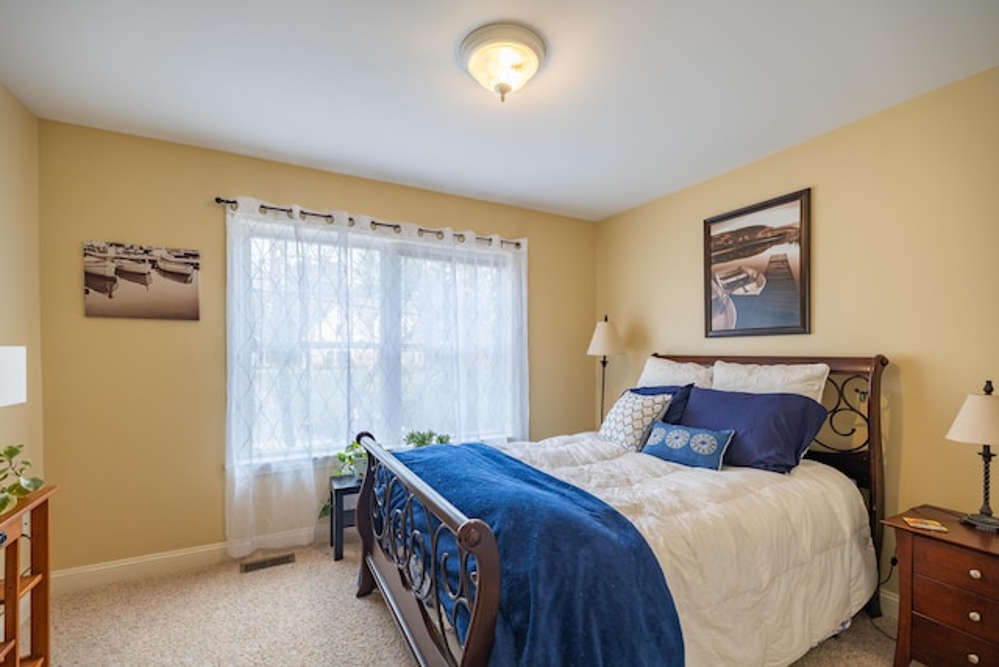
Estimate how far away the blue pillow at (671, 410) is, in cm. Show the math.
Edges: (629, 389), (693, 386)
True span ≈ 39.2 cm
Span in pixels = √((693 - 629)² + (389 - 386)²) = 64 px
Focal length ≈ 440 px
Distance = focal length · true span / span in pixels = 440 · 39.2 / 64 = 269.5 cm
